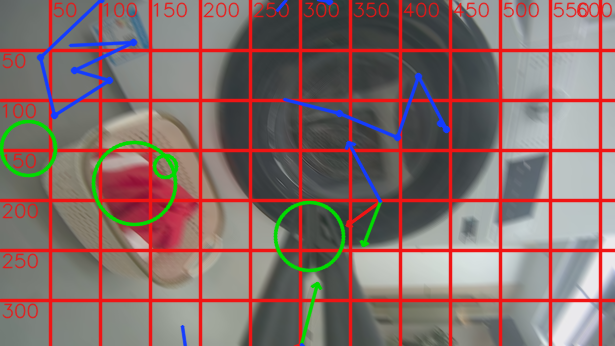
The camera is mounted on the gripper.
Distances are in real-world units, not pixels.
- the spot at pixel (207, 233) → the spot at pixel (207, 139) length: 18.5 cm.
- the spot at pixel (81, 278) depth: 35.8 cm.
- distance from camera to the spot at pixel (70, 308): 33.7 cm.
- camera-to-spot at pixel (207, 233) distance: 46.5 cm.
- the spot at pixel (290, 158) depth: 47.5 cm.
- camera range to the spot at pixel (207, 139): 44.2 cm.
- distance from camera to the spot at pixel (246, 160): 42.4 cm.
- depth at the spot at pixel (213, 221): 47.9 cm.
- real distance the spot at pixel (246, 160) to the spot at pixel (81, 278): 31.7 cm.
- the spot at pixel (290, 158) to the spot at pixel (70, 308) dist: 41.9 cm.
